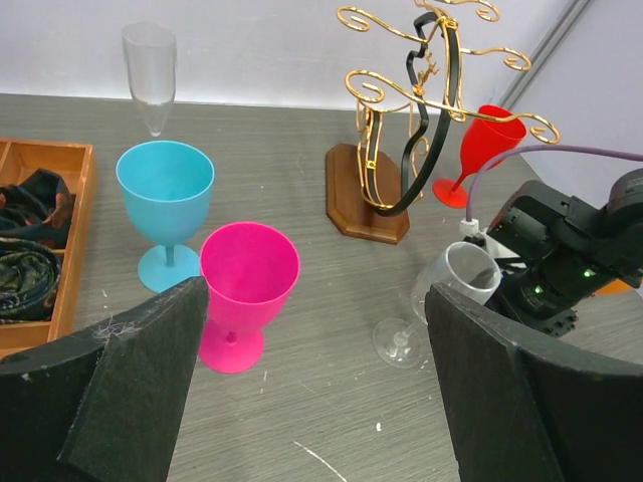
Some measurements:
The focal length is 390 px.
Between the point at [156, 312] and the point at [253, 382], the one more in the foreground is the point at [156, 312].
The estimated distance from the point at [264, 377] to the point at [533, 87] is 905 mm.
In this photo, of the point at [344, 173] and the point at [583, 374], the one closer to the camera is the point at [583, 374].
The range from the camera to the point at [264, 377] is 435 mm.
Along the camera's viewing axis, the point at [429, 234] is 652 mm out.
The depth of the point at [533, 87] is 920 mm.
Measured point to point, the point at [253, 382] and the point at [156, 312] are 351 mm apart.
